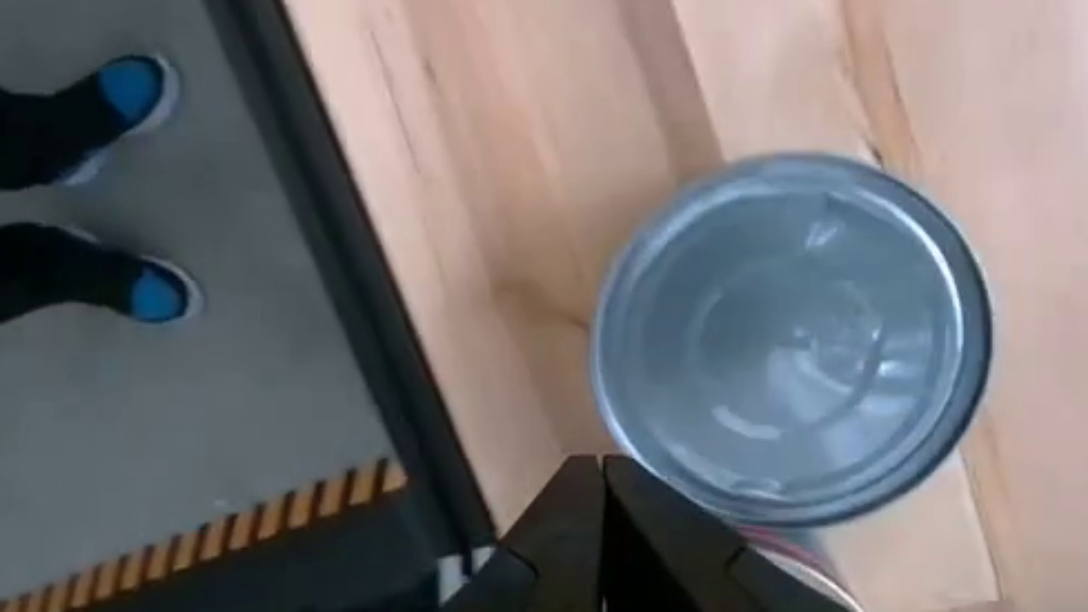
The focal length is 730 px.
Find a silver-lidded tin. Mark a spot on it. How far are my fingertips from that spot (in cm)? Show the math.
Where the fingertips would meet: pixel (607, 485), depth ≈ 10.9 cm
Silver-lidded tin: pixel (788, 348), depth ≈ 15.7 cm
Forward = object depth - fingertip depth = 15.7 - 10.9 = 4.8 cm
Right of the fingertips ≈ 4.4 cm
Down from the fingertips ≈ -2.2 cm
Distance = sqrt(forward^2 + right^2 + down^2) = sqrt(4.8^2 + 4.4^2 + (-2.2)^2) = 6.9 cm
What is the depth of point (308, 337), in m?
1.137
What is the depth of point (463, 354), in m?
0.206
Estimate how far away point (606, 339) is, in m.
0.164
